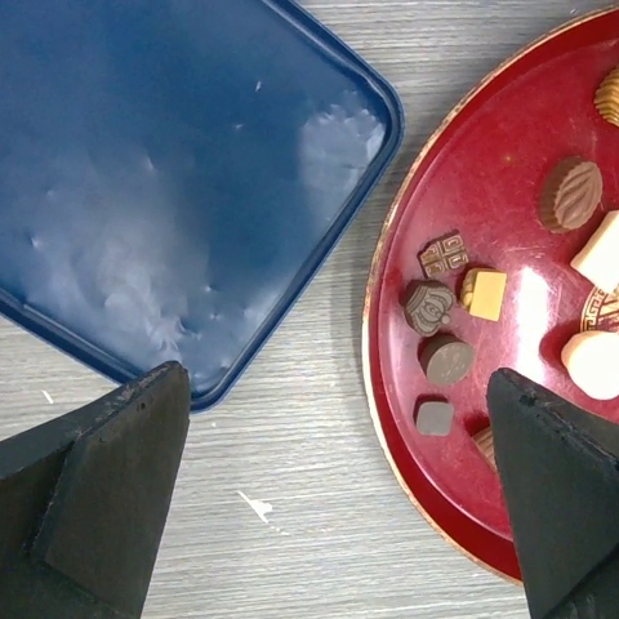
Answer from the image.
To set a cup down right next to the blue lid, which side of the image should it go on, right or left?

Left.

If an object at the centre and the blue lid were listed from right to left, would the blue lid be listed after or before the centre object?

After.

